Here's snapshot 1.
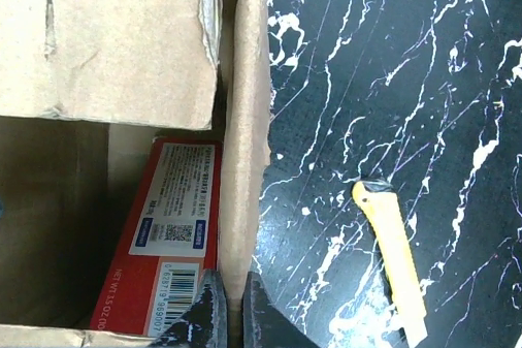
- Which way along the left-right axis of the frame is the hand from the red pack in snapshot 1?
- right
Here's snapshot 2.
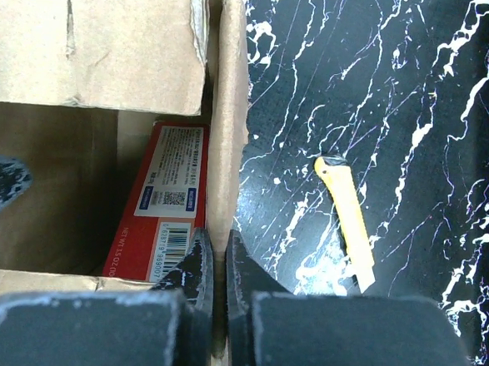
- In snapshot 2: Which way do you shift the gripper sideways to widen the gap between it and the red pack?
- right
